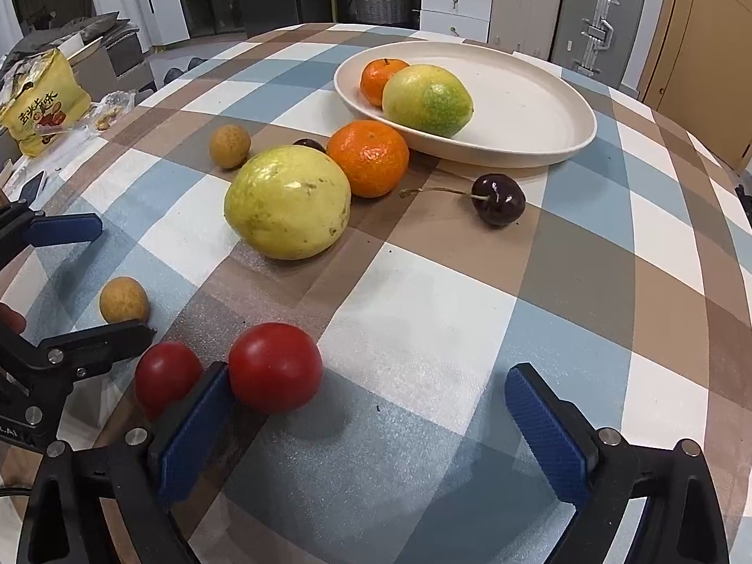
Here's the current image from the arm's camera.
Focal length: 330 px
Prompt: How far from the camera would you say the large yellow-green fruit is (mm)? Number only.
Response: 129

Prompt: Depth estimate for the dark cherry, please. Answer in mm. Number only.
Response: 162

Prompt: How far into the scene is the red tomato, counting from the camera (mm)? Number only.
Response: 107

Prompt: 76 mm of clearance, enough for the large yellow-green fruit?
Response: Yes.

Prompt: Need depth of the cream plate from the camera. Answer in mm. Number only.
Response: 242

